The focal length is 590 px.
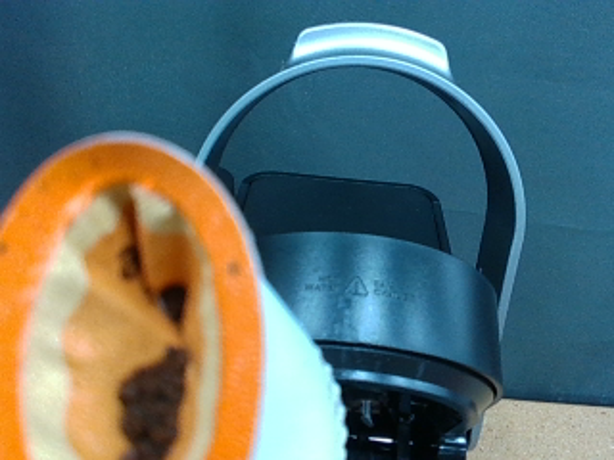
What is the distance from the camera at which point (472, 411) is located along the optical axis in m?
0.18

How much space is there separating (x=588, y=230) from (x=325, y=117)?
0.27 meters

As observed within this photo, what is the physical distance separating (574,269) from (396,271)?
1.526 ft

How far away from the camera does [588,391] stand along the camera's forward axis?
660 mm

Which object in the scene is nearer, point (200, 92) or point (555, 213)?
point (200, 92)

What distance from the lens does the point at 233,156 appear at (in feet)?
1.67

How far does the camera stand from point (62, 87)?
1.567ft

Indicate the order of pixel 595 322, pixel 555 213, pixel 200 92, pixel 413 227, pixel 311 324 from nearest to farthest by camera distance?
pixel 311 324 → pixel 413 227 → pixel 200 92 → pixel 555 213 → pixel 595 322

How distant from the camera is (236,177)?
519 millimetres

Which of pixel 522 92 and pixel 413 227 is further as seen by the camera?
pixel 522 92

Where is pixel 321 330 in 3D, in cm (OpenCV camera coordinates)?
(0.1, 2.7, 15.4)

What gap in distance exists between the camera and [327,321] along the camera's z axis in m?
0.15

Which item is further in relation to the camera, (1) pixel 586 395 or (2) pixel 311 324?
(1) pixel 586 395

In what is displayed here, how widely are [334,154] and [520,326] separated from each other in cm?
27.3

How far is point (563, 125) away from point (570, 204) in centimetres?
7.8

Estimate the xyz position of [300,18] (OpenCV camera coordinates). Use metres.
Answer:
(-0.012, -0.160, 0.445)

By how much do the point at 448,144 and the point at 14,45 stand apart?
1.185ft

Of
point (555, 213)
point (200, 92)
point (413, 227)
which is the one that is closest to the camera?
point (413, 227)

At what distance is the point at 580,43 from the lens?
0.47 m

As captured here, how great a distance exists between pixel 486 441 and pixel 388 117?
12.88 inches

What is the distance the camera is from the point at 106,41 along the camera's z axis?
0.46 meters

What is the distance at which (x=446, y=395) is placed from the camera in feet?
0.55

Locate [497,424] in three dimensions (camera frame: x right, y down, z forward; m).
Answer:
(0.181, 0.195, 0.591)
